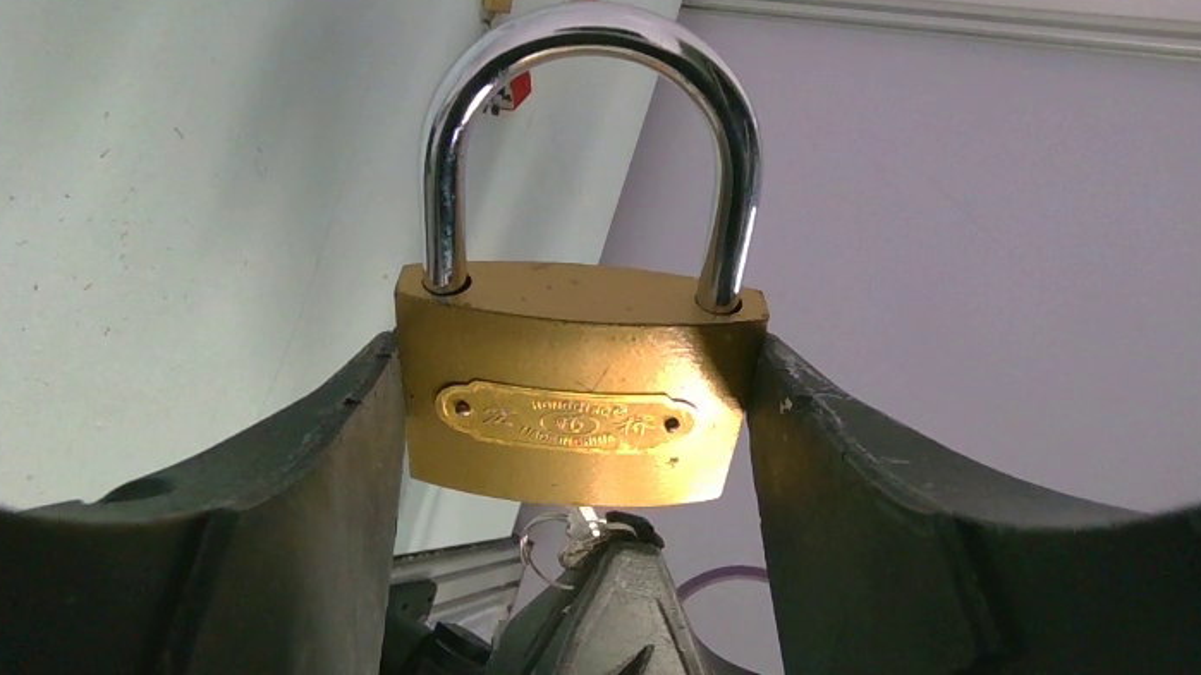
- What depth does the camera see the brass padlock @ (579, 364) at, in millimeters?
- 131 millimeters
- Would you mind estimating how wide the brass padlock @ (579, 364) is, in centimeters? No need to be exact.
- 5 centimeters
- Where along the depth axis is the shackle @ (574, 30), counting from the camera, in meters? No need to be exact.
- 0.10 meters
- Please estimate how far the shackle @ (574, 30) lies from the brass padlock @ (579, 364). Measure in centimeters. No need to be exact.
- 6 centimeters
